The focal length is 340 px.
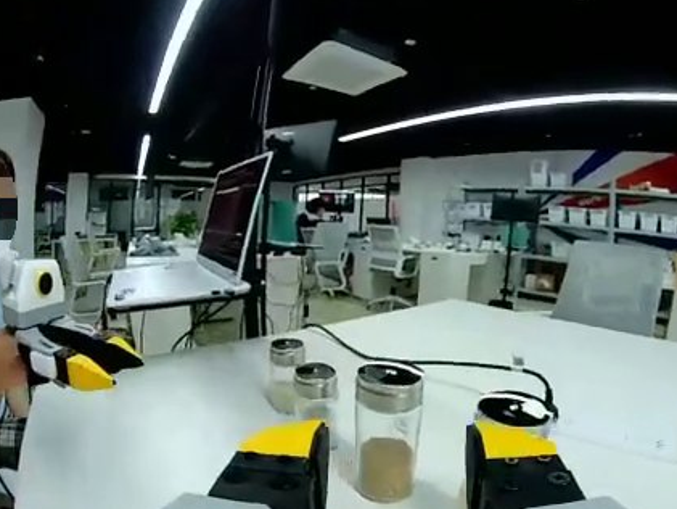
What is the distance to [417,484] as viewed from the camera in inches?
10.45

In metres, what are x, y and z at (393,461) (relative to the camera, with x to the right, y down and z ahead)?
(0.038, 0.167, 0.235)

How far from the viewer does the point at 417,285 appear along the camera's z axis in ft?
12.31

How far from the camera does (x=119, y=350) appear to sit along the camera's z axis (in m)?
0.28

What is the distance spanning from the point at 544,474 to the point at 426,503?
24.5 centimetres

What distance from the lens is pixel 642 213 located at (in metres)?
3.11

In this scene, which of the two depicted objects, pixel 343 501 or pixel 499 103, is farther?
pixel 499 103

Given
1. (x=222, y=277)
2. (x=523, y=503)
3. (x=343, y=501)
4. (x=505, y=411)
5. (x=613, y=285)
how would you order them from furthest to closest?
(x=613, y=285) → (x=222, y=277) → (x=343, y=501) → (x=505, y=411) → (x=523, y=503)

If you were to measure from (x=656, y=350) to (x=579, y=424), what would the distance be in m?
0.48

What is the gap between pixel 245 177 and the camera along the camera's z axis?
0.68m

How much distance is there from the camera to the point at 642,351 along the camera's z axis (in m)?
0.52

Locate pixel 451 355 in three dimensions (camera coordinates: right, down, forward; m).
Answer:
(0.216, 0.197, 0.615)

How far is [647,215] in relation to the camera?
304.7cm

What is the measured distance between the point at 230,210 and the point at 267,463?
686 mm

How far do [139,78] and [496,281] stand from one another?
16.711 ft

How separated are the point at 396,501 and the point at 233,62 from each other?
0.70 meters

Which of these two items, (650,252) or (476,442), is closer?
(476,442)

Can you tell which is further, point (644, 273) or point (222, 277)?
point (644, 273)

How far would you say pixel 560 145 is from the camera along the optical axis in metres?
4.20

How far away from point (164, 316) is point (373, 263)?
2529 millimetres

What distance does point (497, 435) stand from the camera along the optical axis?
0.08 m

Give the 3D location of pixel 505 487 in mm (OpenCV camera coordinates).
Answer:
(38, 56, 60)

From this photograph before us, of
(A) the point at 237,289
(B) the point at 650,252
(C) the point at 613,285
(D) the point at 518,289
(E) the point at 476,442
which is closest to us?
(E) the point at 476,442
